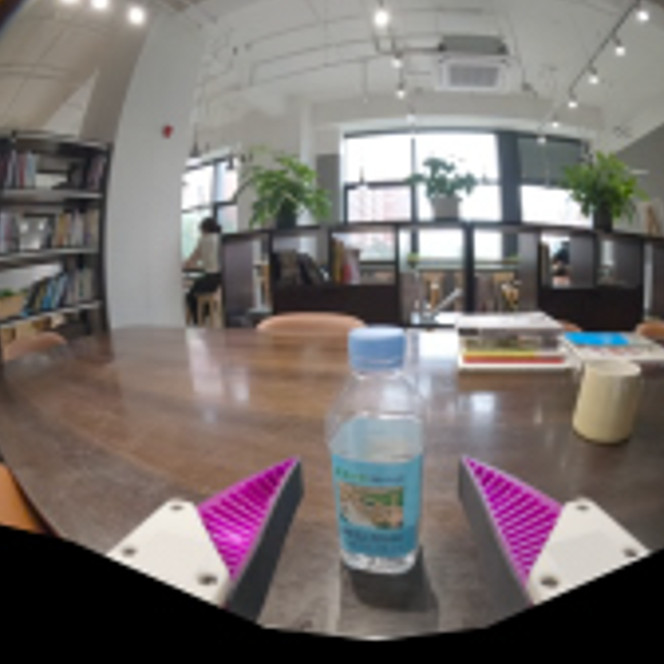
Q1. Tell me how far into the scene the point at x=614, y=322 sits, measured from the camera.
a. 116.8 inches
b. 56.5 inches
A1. b

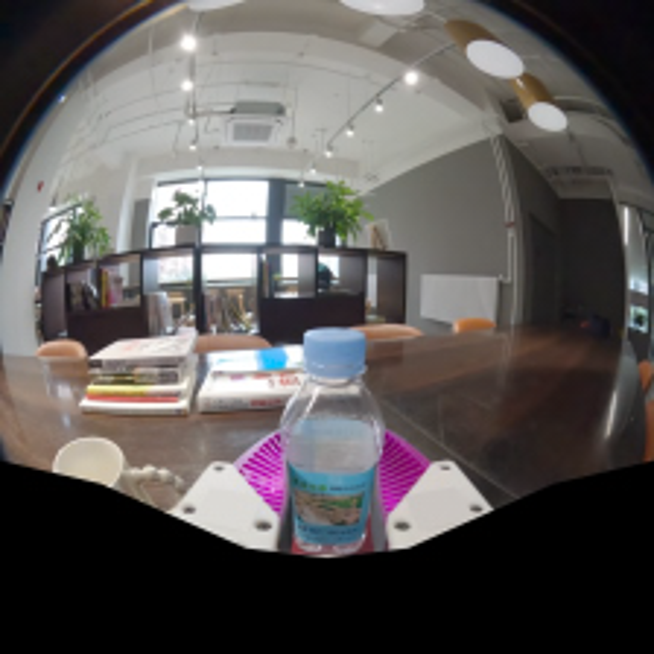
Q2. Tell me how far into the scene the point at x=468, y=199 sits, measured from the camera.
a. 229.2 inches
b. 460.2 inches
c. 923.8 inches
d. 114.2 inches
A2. d

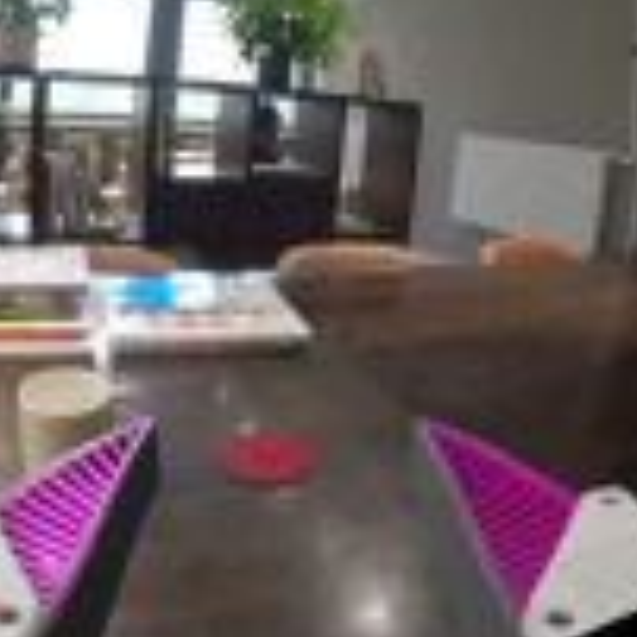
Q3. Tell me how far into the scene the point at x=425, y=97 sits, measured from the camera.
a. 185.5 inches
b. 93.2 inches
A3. a

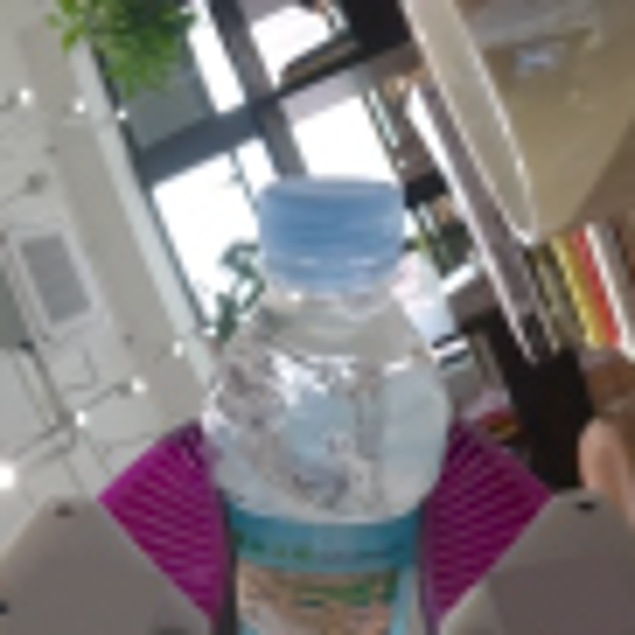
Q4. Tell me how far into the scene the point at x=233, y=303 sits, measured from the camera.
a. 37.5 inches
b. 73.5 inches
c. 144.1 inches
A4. b

